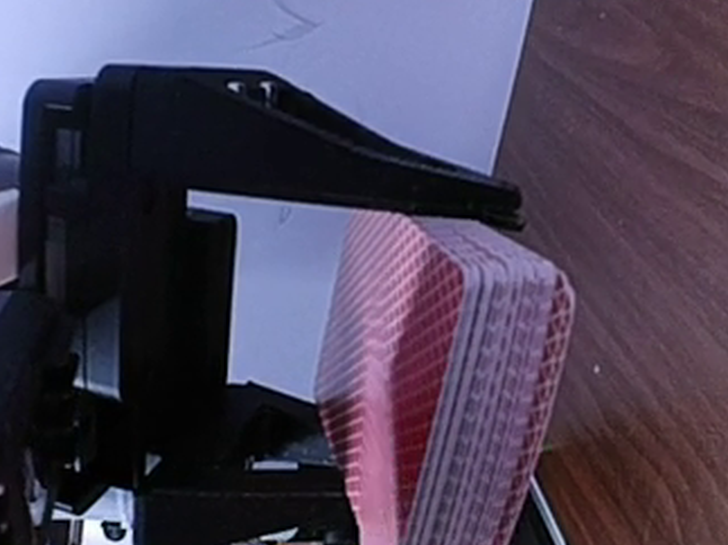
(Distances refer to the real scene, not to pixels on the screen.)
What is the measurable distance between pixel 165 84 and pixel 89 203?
0.029 metres

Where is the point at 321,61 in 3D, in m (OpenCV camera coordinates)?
(-0.033, -0.159, 0.564)

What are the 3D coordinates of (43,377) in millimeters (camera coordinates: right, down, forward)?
(-47, 16, 105)

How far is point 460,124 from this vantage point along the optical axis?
1.988 ft

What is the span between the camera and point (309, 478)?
0.171 meters

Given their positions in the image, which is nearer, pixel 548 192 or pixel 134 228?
pixel 134 228

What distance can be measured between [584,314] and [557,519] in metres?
0.128

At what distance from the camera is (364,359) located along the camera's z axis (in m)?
0.166

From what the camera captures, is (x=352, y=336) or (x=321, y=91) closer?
(x=352, y=336)

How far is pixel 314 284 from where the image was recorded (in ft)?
2.221

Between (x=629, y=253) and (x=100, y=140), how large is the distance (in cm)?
30.9

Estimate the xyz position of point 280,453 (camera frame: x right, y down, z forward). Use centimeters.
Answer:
(-2.3, 5.0, 20.4)

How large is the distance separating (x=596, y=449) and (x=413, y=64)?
321mm

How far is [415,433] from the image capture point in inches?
5.01

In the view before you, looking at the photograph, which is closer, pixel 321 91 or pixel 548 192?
pixel 548 192

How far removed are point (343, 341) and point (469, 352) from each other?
7.2 cm

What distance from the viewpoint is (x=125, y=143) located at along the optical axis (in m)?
0.143

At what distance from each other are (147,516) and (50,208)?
7.1cm

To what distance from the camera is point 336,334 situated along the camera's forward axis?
7.60 inches

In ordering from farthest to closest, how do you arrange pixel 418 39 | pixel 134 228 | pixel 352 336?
pixel 418 39
pixel 352 336
pixel 134 228

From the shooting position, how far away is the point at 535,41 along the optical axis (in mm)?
500

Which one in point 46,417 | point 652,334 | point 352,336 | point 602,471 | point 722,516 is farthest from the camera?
point 602,471

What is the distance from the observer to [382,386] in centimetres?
15.0
